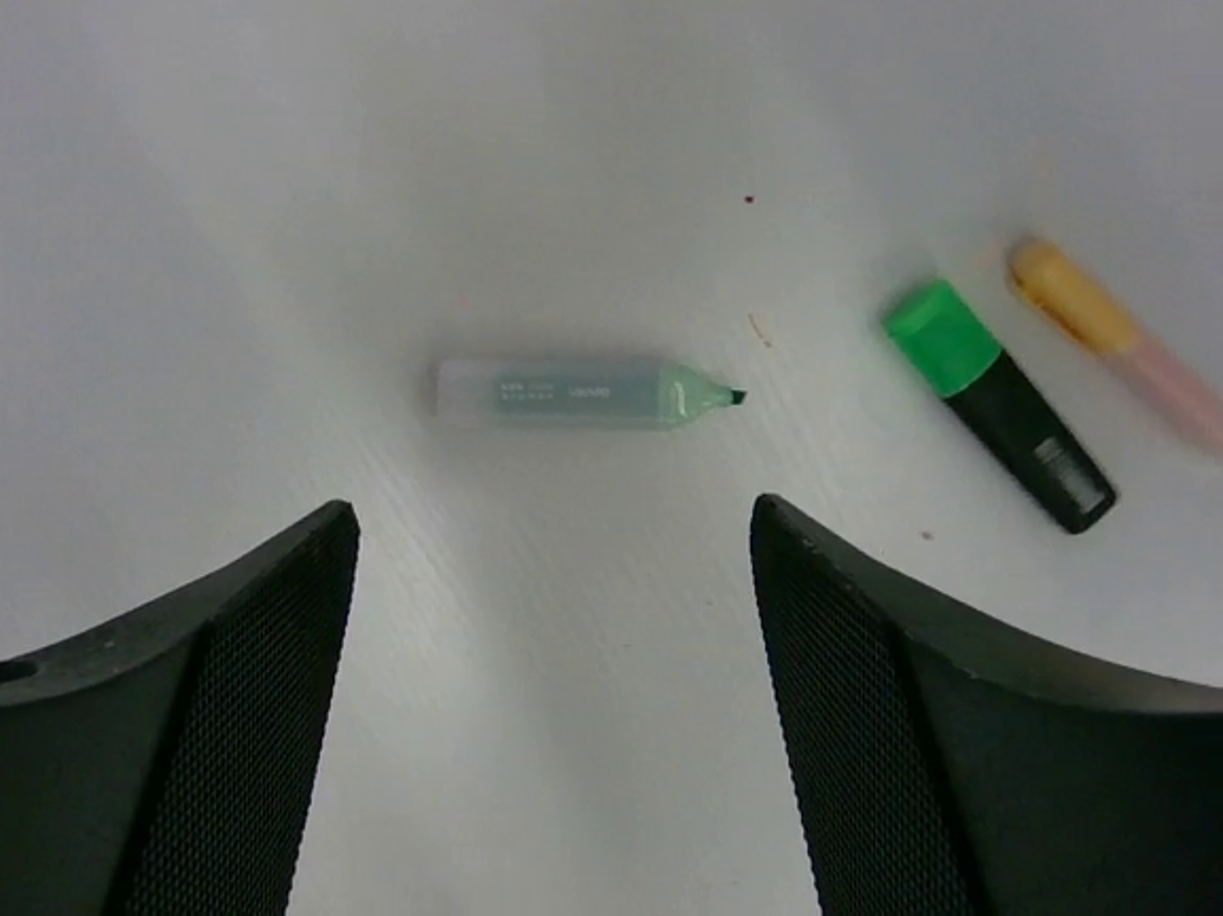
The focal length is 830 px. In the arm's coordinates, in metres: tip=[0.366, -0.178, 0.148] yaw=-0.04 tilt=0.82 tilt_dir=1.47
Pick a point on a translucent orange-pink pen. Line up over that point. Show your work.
Translucent orange-pink pen: at (1069, 300)
Where the gripper would land: (528, 441)
Error right in the picture ≈ 0.182 m
Error up in the picture ≈ 0.047 m
Picture right, in the arm's axes = (cos(yaw), sin(yaw)) = (cos(-0.04), sin(-0.04)) = (0.999, -0.040)
Picture up, in the arm's axes = (-sin(yaw), cos(yaw)) = (0.040, 0.999)
Move = error right * picture right + error up * picture up = 0.182 * (0.999, -0.040) + 0.047 * (0.040, 0.999) = (0.184, 0.040) m
Goal = tip + move = (0.366, -0.178) + (0.184, 0.040) = (0.550, -0.138) m
Length of the move = sqrt(0.184^2 + 0.040^2) = 0.188 m
Lined up already (within 0.02 m)? 0.188 >= 0.02, so no
